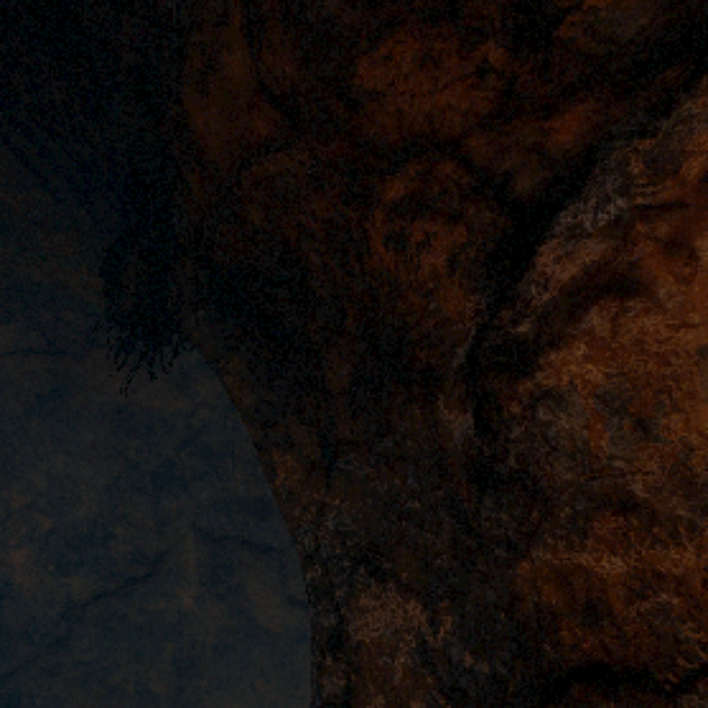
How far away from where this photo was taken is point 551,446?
1.79 meters

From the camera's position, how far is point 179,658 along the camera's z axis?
8.64 metres

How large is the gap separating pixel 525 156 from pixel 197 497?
786 centimetres

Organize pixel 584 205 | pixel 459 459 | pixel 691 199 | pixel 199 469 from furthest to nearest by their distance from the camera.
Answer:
1. pixel 199 469
2. pixel 459 459
3. pixel 584 205
4. pixel 691 199

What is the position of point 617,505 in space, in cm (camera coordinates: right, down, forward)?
(54, 31, 167)

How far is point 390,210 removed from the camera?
230 cm

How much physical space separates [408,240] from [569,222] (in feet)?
1.63

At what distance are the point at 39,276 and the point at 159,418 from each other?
231 cm

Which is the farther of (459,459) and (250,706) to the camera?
(250,706)

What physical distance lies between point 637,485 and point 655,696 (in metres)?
0.41

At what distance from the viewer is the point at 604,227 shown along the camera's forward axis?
1784 mm

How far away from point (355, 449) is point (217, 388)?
5.73 meters

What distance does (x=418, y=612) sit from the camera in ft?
10.8

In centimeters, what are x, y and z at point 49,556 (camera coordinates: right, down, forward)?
(-335, 224, 871)

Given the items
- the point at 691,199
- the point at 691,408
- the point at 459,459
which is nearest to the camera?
the point at 691,408

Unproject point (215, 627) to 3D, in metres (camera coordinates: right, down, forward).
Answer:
(-1.57, 3.12, 8.98)

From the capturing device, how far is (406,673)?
10.7 feet

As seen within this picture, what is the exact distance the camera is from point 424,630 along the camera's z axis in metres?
3.24

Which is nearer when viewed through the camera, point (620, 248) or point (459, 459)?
point (620, 248)

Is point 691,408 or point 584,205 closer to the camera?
point 691,408

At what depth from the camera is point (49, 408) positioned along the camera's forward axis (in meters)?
8.66

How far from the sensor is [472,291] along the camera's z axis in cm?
216

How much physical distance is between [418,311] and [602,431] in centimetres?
79
